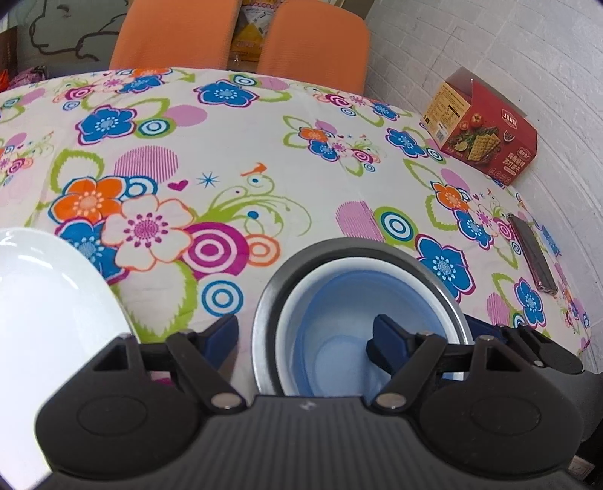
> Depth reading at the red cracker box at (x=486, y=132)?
The depth of the red cracker box at (x=486, y=132) is 41.3 centimetres.
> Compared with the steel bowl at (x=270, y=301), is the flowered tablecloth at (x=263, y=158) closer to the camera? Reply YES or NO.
NO
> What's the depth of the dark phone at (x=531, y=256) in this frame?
In camera coordinates, the dark phone at (x=531, y=256) has a depth of 35.1 centimetres.
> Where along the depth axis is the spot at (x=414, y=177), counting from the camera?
Along the camera's viewing axis, the spot at (x=414, y=177) is 35.5 centimetres out.
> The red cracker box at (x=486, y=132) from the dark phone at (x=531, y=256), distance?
The dark phone at (x=531, y=256) lies at a distance from the red cracker box at (x=486, y=132) of about 24.0 centimetres.
